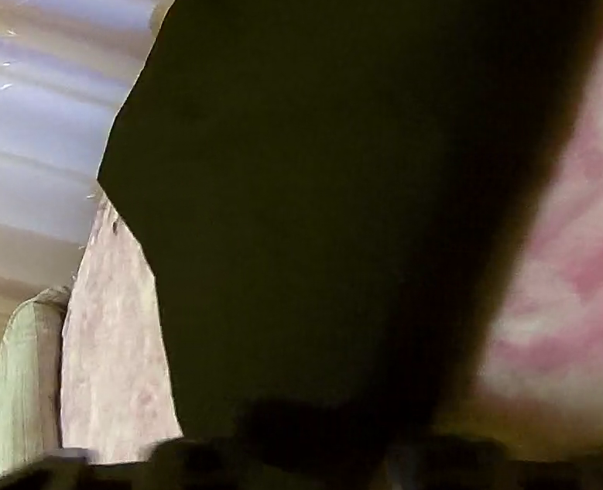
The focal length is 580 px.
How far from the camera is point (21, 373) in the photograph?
2.997 ft

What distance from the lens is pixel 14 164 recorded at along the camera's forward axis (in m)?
1.444

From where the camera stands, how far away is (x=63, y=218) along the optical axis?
62.97 inches

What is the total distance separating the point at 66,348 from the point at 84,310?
197mm

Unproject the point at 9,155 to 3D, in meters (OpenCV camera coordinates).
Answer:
(-0.781, -0.248, 1.424)

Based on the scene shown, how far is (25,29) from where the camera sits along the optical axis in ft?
3.909

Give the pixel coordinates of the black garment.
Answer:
(338, 130)

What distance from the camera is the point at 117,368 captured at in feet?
1.828

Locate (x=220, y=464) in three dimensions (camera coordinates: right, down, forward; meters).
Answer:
(-0.015, 0.039, 0.101)

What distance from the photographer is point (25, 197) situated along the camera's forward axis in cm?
152.7

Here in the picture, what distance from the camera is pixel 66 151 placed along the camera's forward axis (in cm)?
144.3

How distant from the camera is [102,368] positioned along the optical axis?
2.047ft
